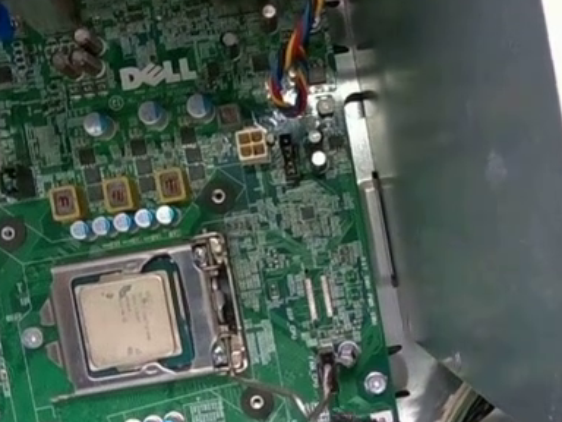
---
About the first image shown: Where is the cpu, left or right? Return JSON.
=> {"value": "left"}
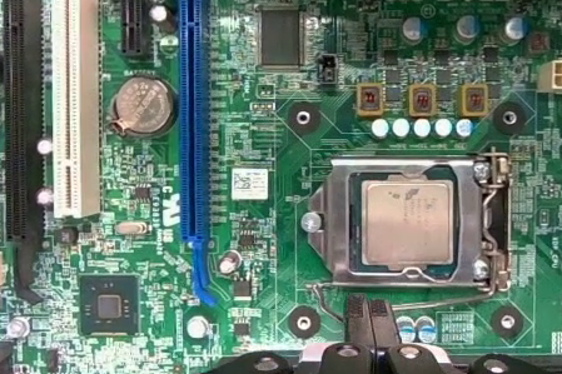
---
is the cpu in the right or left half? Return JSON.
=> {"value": "right"}
